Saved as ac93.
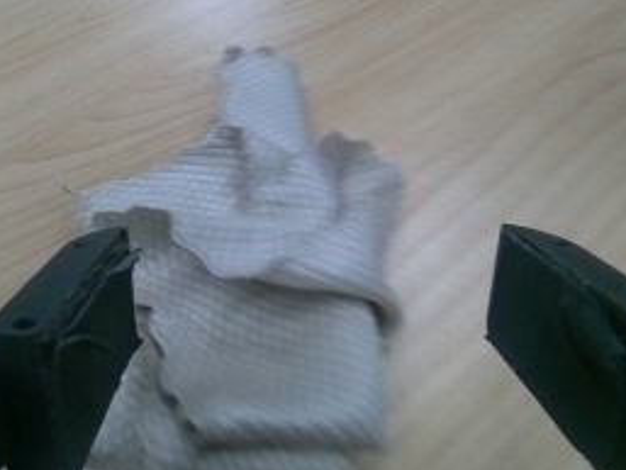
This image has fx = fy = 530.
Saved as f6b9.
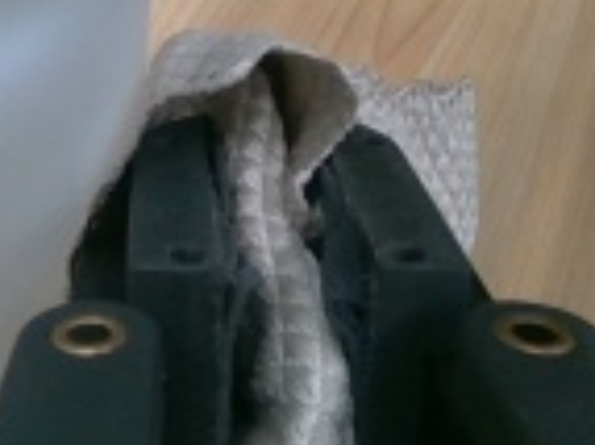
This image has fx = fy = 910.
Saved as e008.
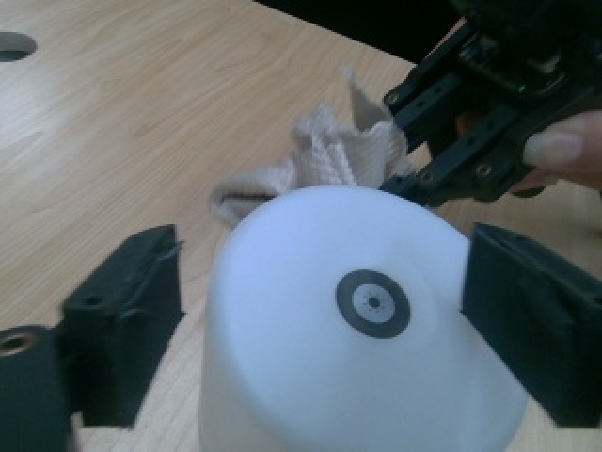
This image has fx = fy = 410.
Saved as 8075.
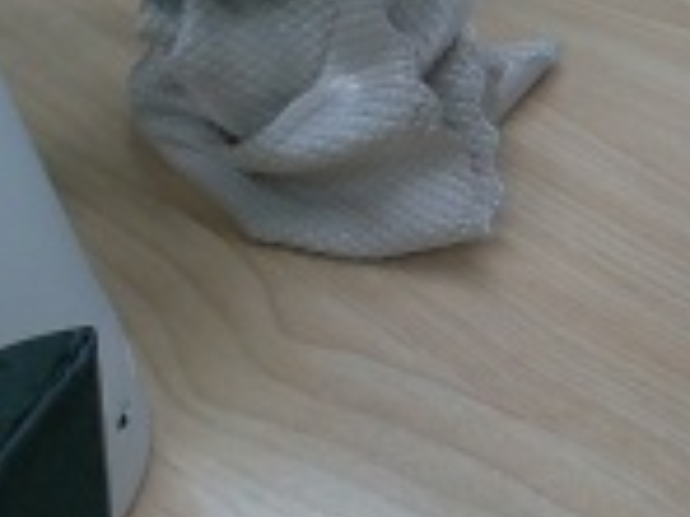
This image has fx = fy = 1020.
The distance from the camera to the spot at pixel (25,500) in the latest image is 7.7 cm.
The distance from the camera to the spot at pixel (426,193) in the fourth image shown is 24.5 cm.
